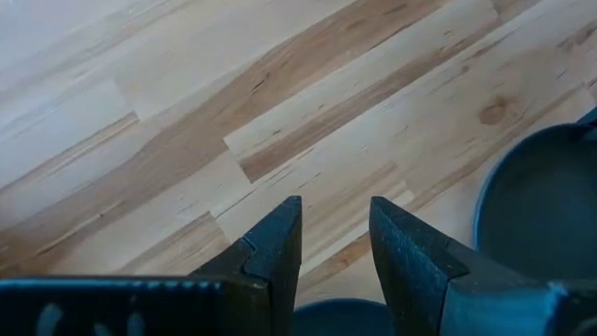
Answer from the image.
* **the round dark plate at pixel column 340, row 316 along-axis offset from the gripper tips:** 10.5 centimetres
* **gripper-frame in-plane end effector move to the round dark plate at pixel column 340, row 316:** right by 1.4 centimetres / down by 15.5 centimetres
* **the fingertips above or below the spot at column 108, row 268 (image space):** above
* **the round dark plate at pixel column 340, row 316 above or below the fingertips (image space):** below
